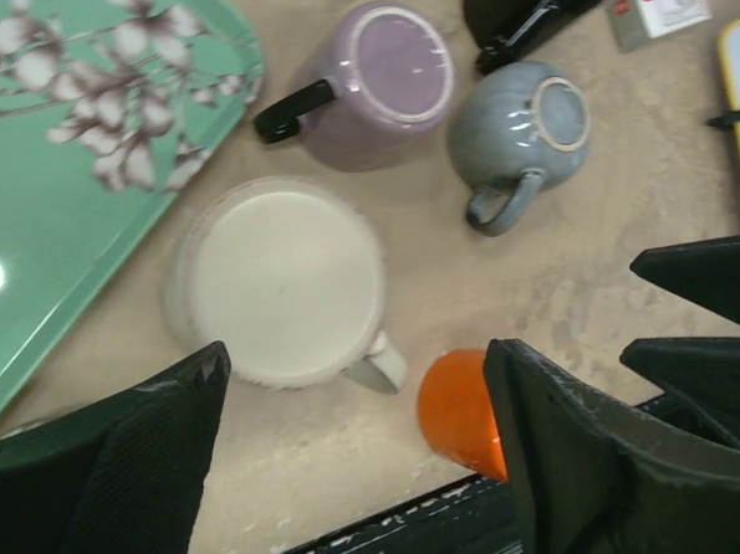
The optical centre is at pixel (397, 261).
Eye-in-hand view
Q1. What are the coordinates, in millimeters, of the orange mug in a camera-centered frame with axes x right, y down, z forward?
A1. (40, 106, 356)

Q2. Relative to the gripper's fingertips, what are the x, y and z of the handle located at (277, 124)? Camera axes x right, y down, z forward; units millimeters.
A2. (-63, -106, 168)

